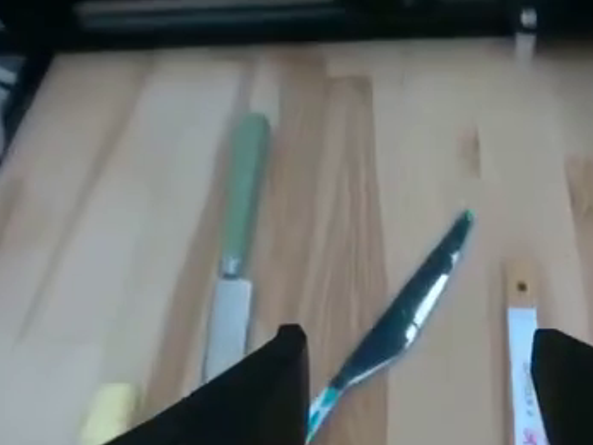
the spot at (36, 380) z-depth (meters): 0.271
the spot at (592, 211) distance from lens (meters): 0.258
the spot at (214, 86) depth value (meters): 0.368
